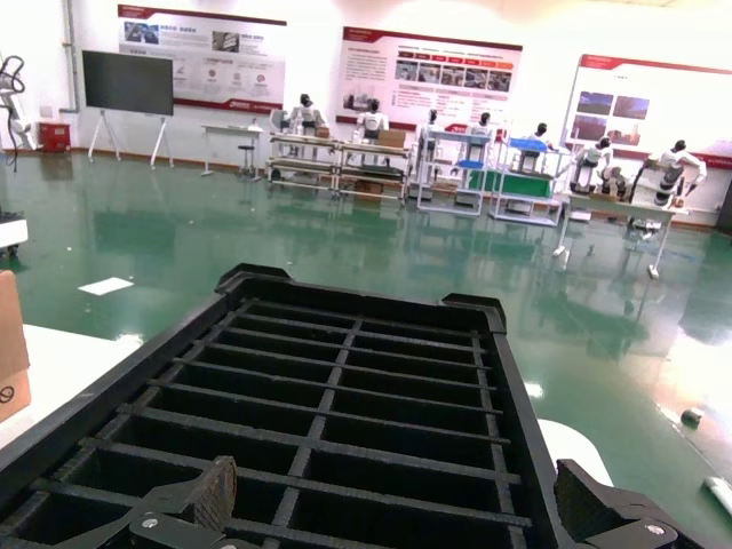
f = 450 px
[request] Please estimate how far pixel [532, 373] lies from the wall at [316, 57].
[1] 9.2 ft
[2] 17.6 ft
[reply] 2
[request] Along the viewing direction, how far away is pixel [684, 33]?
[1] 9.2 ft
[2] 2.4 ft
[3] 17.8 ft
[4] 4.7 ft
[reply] 3
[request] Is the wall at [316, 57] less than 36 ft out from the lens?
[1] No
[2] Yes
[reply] 2
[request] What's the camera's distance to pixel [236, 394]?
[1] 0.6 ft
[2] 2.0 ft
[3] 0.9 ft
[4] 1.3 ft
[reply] 4
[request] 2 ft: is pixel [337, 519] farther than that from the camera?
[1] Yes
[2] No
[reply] 2
